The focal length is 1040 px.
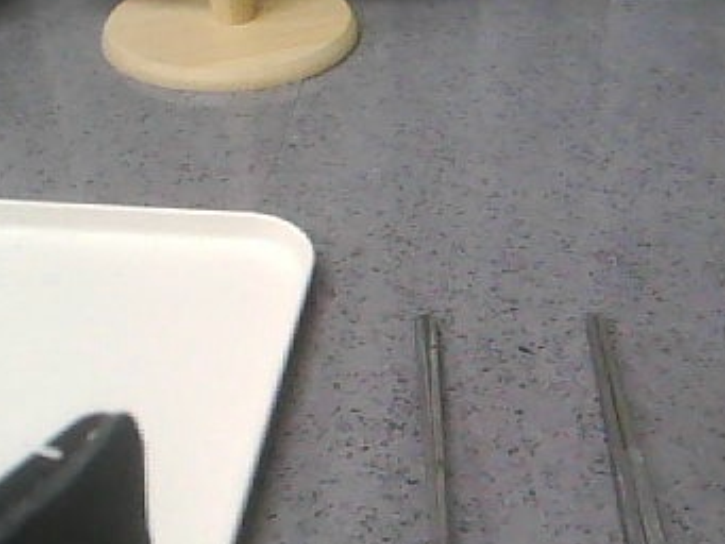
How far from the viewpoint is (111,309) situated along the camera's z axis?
1.400 feet

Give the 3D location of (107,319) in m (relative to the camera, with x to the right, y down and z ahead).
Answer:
(-0.098, 0.018, 0.422)

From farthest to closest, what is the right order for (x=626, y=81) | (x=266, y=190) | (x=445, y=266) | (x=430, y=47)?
(x=430, y=47) > (x=626, y=81) > (x=266, y=190) > (x=445, y=266)

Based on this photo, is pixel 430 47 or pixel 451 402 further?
pixel 430 47

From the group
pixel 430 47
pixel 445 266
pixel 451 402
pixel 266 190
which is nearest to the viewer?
pixel 451 402

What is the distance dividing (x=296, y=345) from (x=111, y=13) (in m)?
0.34

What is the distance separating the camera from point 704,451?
359mm

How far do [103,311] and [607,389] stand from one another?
19.8 cm

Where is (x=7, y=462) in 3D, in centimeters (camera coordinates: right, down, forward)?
(-11.6, 6.2, 36.6)

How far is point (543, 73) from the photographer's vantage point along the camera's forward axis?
0.59 m

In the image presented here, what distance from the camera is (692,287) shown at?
42.9cm

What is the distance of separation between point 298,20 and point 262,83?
0.205 ft

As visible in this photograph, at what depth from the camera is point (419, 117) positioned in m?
0.55

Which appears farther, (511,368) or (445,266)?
(445,266)

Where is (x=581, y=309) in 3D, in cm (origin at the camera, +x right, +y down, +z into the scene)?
(8.9, 1.5, 42.1)

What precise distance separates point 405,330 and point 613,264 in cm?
9.9

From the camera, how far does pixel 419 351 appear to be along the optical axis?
0.40m

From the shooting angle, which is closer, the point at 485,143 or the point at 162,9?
the point at 485,143

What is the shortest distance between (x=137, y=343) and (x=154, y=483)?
0.07 m

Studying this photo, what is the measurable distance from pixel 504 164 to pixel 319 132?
0.322ft

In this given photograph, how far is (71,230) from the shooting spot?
1.534 feet

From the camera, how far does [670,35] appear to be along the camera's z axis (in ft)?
2.05

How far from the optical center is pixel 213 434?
1.225 feet
